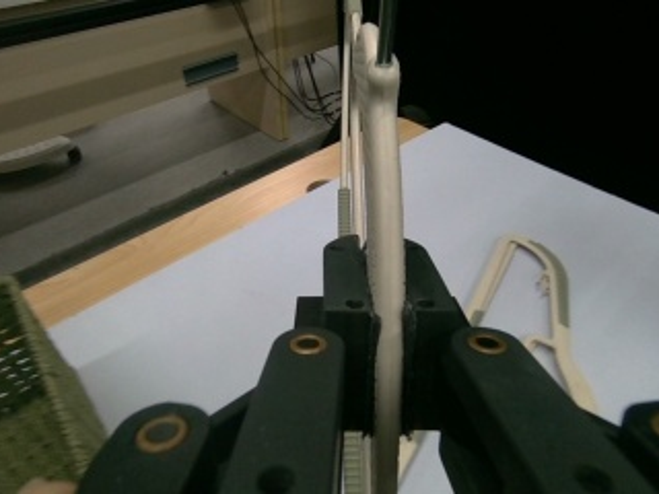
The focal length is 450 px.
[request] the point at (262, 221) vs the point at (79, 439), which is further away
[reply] The point at (262, 221)
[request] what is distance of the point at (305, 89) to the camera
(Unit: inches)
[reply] About 77.4 inches
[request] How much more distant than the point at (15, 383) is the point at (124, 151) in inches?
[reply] About 58.6 inches
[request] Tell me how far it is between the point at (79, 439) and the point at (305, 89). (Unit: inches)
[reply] About 74.9 inches
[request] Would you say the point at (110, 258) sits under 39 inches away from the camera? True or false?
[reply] True
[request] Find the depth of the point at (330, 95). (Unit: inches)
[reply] About 80.6 inches
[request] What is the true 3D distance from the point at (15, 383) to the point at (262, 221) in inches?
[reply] About 11.6 inches
